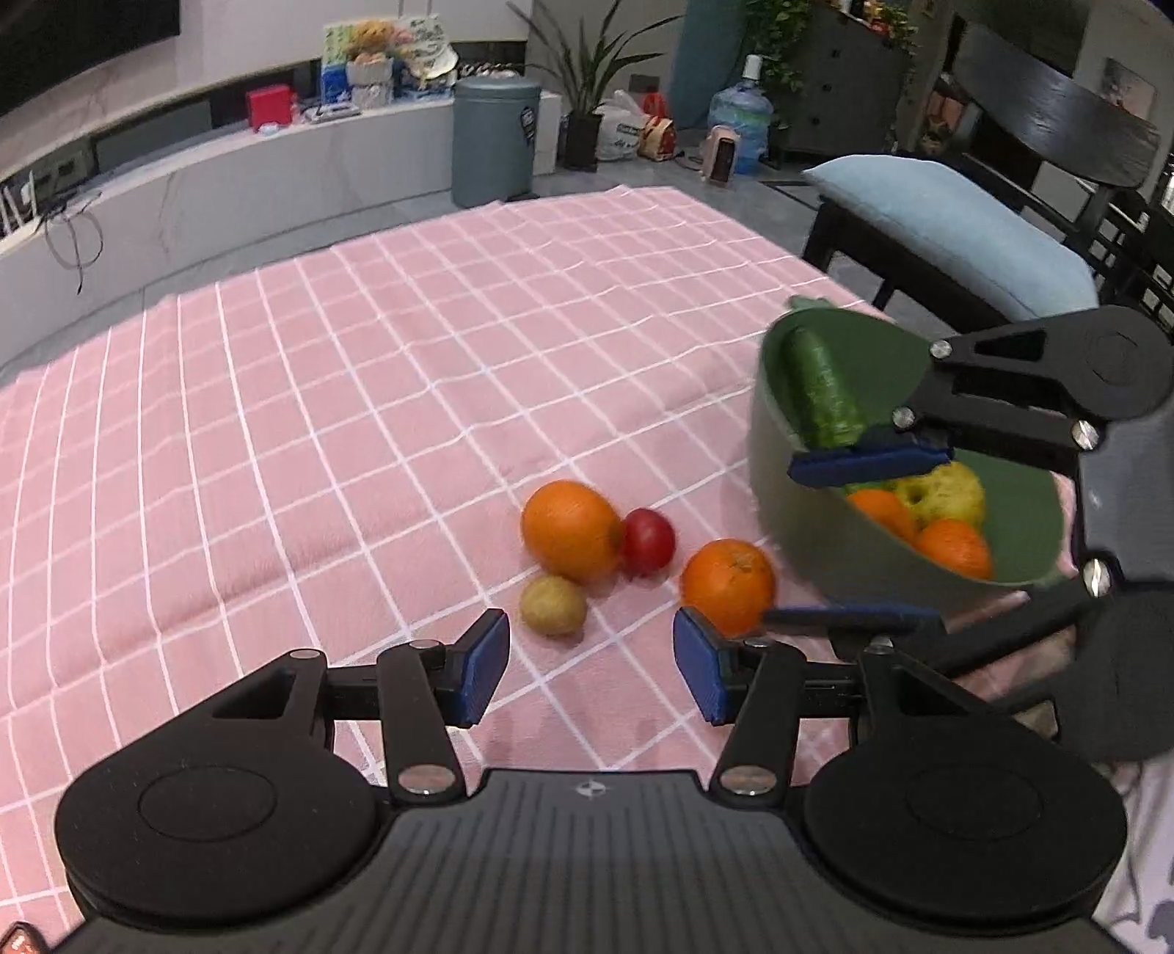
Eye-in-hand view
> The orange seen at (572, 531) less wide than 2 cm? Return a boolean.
False
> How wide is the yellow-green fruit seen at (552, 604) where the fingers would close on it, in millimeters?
28 mm.
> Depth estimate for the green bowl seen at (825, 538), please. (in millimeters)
219 mm.
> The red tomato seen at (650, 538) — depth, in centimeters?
24 cm.
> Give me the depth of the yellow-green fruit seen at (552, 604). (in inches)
9 in.
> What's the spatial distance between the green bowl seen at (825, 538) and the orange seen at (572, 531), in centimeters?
11 cm.
